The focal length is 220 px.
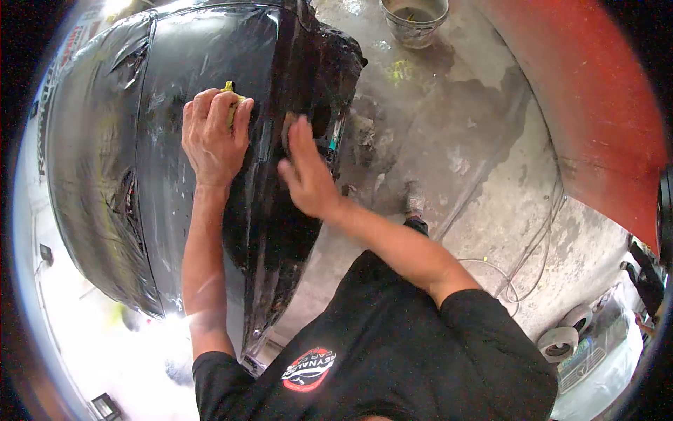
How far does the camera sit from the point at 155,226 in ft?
1.145

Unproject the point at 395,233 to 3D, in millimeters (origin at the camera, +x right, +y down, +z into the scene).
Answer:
(72, 23, 339)

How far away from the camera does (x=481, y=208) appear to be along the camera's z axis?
1.145 meters

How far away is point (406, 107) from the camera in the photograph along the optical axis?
1.059m

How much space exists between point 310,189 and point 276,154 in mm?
78

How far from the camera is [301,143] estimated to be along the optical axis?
13.12 inches

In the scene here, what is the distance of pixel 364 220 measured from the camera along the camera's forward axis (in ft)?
1.145

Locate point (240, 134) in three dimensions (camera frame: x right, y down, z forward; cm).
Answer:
(-14.0, -10.7, 23.4)

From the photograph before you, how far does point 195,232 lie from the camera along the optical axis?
24.8cm

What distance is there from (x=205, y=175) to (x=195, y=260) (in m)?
0.121

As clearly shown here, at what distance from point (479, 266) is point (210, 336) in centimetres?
162.9

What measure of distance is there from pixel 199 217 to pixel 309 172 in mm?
183

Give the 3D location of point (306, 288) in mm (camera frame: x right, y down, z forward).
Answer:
(-407, 642, 1886)

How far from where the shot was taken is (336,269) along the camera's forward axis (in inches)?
61.80

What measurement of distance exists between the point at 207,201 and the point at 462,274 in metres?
0.384

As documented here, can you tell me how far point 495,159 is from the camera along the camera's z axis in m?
1.019

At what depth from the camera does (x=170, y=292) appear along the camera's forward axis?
1.461 ft

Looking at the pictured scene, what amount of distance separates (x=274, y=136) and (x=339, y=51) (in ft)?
1.395
